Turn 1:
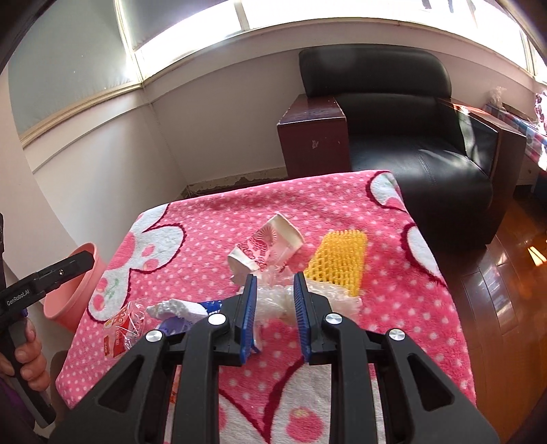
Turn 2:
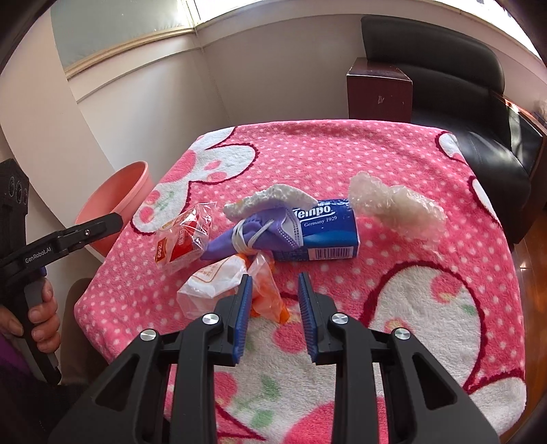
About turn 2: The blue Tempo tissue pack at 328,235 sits 17 centimetres from the camera.
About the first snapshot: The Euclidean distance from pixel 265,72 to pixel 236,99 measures 24 centimetres.
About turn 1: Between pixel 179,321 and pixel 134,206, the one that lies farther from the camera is pixel 134,206.
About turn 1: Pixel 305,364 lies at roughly 15 centimetres from the camera.
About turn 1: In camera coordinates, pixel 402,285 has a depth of 18 centimetres.
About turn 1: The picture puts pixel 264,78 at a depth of 98 centimetres.
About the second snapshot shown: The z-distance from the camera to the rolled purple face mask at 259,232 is 16 centimetres.
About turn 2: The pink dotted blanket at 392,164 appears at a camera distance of 25 centimetres.
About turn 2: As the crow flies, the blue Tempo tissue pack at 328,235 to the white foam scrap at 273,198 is 5 centimetres.
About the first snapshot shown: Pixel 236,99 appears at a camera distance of 108 centimetres.
